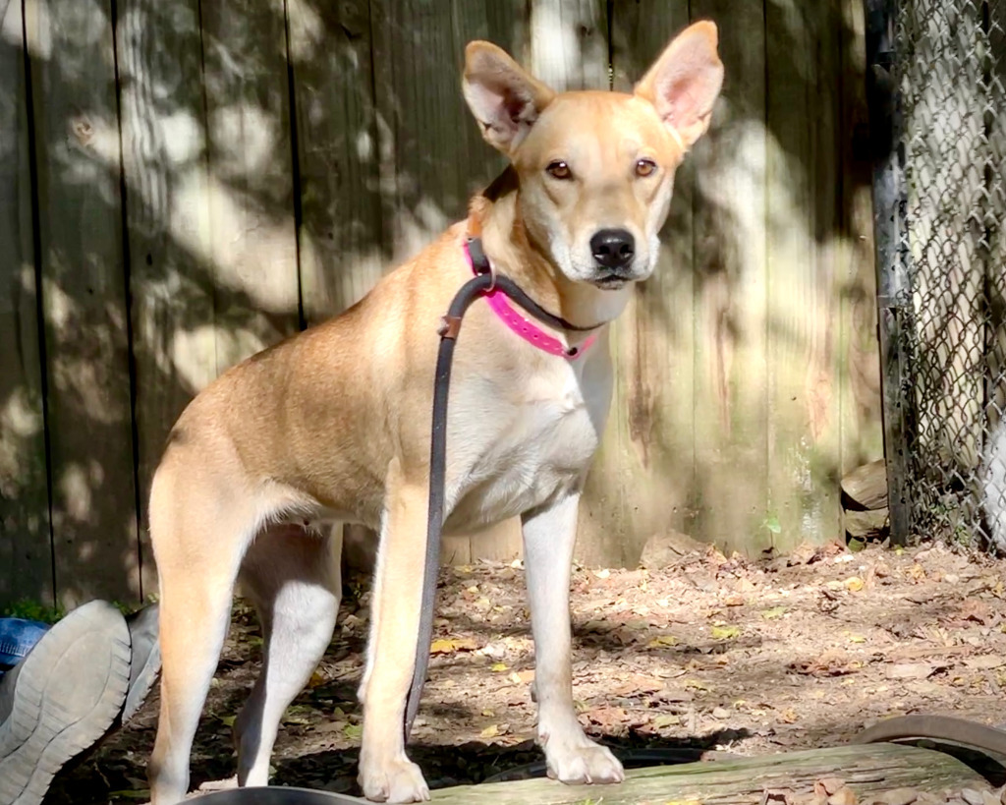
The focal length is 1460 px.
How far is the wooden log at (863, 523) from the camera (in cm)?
658.6
